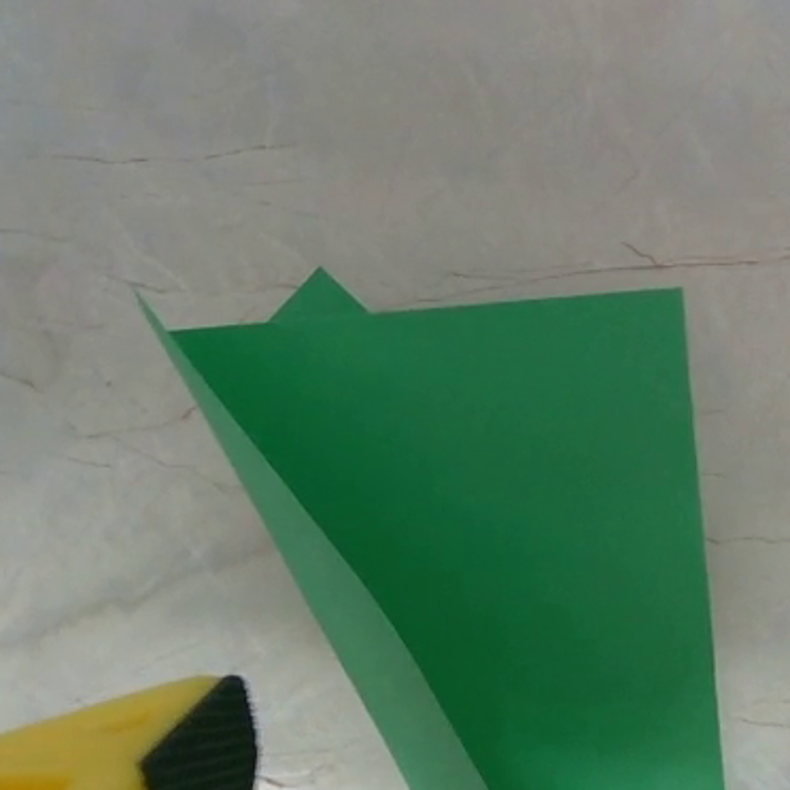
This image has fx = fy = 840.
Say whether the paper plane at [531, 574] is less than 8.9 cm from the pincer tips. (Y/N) Y
